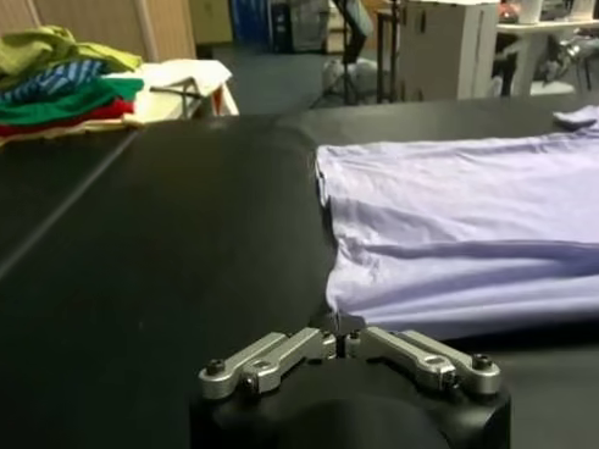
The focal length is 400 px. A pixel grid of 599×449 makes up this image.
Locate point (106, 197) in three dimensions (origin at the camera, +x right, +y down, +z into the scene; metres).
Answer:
(-0.200, -0.029, 0.428)

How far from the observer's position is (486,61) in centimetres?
124.7

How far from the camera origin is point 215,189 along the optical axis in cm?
42.1

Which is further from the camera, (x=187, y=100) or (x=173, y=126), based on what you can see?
(x=187, y=100)

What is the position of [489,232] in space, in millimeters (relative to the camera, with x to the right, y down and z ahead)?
(149, 6, 304)

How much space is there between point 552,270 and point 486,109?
38.8 centimetres

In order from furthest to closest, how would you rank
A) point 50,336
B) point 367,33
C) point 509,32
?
1. point 367,33
2. point 509,32
3. point 50,336

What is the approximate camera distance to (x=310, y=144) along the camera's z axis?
507 millimetres

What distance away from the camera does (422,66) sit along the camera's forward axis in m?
1.579

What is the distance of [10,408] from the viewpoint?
8.48 inches

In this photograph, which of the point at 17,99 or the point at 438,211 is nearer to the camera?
the point at 438,211

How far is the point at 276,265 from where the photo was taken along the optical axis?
30.4cm

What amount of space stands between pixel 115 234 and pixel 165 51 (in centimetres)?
200.3

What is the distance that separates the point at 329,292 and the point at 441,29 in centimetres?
139.1

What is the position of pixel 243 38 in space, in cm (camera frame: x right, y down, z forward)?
(-97.5, -326.6, 709.7)

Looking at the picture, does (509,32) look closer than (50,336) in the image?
No

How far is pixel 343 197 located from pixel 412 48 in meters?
1.541

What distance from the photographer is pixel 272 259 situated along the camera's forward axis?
0.310 meters

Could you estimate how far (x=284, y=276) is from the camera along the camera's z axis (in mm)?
291

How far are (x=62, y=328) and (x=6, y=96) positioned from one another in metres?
0.524

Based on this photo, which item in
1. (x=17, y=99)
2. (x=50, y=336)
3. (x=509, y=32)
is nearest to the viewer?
(x=50, y=336)

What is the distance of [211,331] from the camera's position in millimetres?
251

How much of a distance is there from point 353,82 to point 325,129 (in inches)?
130.10
